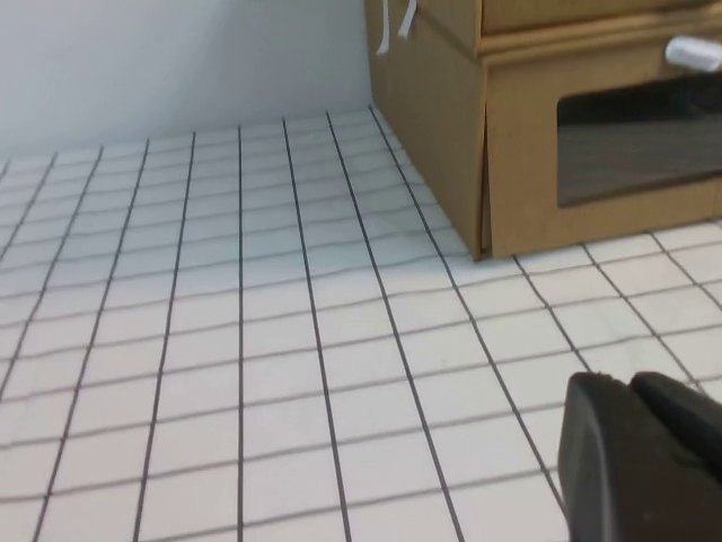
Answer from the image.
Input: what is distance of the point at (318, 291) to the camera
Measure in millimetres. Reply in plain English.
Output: From the viewpoint of this photo, the point at (318, 291) is 465 millimetres away.
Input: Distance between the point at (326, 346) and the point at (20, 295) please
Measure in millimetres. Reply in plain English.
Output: The Euclidean distance from the point at (326, 346) to the point at (20, 295) measures 240 millimetres.
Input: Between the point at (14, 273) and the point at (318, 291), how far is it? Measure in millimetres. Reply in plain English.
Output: The estimated distance from the point at (14, 273) to the point at (318, 291) is 242 millimetres.
